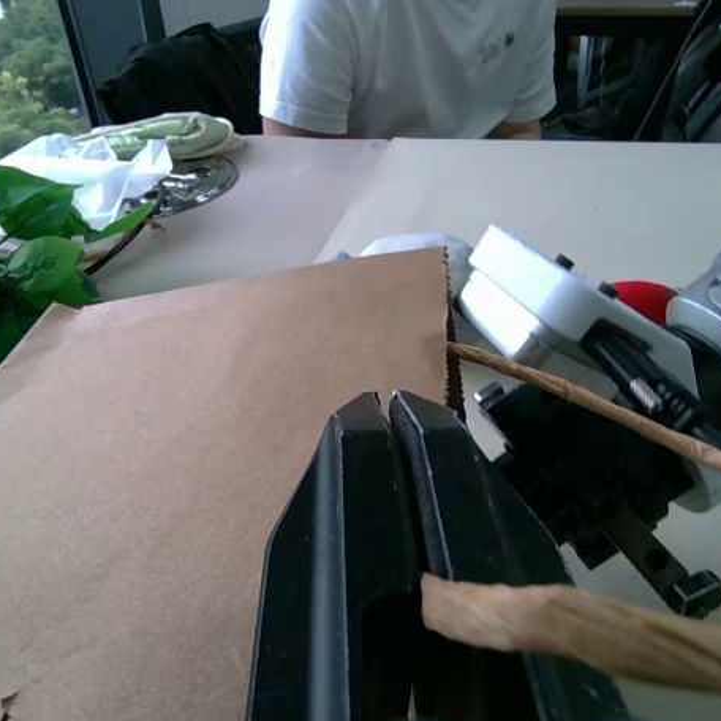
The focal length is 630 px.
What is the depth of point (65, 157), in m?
0.577
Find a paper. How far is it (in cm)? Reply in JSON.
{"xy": [46, 596], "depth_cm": 12.2}
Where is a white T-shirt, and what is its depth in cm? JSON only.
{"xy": [353, 67], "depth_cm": 82.2}
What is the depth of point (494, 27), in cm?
85.0
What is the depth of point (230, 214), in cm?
55.7
